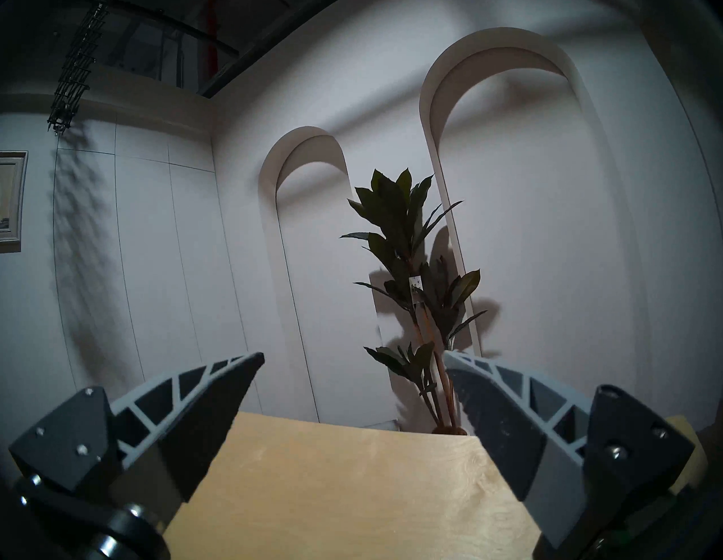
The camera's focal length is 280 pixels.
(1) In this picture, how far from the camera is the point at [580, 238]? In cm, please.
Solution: 123.2 cm.
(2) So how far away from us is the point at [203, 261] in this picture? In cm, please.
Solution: 199.6 cm.
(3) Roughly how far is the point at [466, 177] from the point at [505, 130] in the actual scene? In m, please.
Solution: 0.316 m.
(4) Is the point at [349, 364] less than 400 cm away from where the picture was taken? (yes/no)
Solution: Yes.
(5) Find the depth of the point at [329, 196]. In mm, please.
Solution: 1899 mm.
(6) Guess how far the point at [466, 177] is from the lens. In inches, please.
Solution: 58.4 in.
